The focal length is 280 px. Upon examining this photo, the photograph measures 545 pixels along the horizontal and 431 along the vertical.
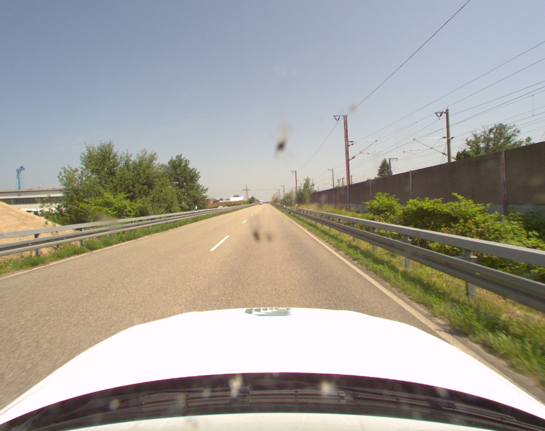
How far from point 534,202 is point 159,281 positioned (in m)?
13.1

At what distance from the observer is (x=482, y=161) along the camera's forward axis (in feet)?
42.9

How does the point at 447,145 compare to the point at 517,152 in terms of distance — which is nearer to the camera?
the point at 517,152

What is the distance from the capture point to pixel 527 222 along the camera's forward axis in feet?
32.0

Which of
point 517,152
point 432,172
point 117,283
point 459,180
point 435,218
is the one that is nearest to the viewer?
point 117,283

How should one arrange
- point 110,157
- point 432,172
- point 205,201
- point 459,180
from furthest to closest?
1. point 205,201
2. point 110,157
3. point 432,172
4. point 459,180

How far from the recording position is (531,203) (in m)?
10.7

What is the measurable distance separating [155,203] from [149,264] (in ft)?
50.1

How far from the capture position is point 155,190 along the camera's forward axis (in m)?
23.2

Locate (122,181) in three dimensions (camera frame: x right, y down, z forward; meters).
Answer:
(-11.14, -2.53, 20.51)

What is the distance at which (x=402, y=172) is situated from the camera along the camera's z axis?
20.7 metres

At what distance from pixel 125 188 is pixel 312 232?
1530cm

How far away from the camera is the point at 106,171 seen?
20.6 metres

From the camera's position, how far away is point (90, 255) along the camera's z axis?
8761mm

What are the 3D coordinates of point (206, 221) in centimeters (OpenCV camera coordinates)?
(-573, 48, 2424)

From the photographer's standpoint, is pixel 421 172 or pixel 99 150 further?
pixel 99 150

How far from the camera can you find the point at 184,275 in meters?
6.13

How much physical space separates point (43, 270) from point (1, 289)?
5.45 feet

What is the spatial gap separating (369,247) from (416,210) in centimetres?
399

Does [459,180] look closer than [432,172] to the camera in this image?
Yes

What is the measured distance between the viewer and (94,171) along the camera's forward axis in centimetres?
2049

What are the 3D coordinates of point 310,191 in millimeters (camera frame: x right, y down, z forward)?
(6946, -4491, 52564)

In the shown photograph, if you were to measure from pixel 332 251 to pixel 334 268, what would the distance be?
7.04ft
